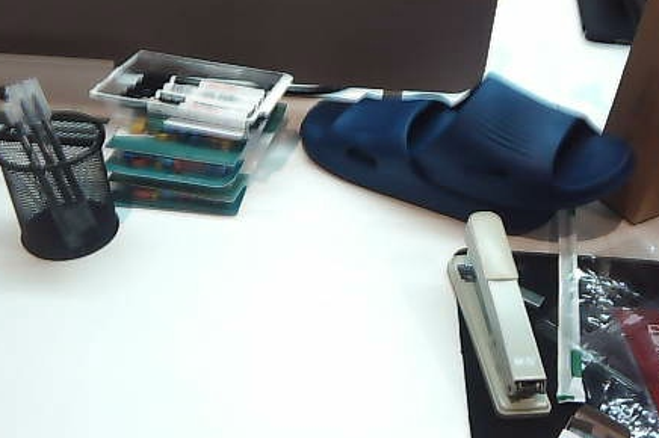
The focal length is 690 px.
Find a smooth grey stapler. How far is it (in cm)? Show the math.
Position in the image: (481, 277)
Edge pixels: (468, 223), (523, 416)
Apparent size = √((523 − 468)² + (416 − 223)²) = 201 px
True size ≈ 15.1 cm
Distance from the camera = focal length × true size ÷ apparent size = 690 × 15.1 ÷ 201 = 51.8 cm
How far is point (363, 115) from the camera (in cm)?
69.8
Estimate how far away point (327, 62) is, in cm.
79.9
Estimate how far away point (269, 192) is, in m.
0.684
